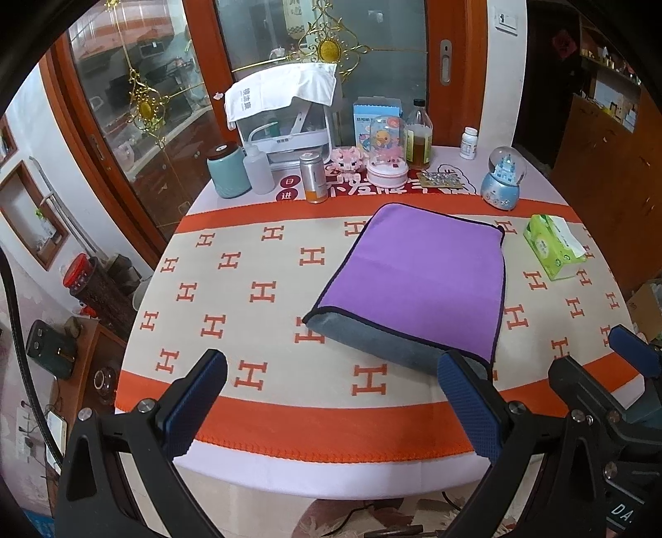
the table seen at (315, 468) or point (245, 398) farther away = Point (245, 398)
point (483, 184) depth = 50 cm
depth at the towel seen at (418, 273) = 42 cm
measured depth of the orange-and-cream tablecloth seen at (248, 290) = 44 cm
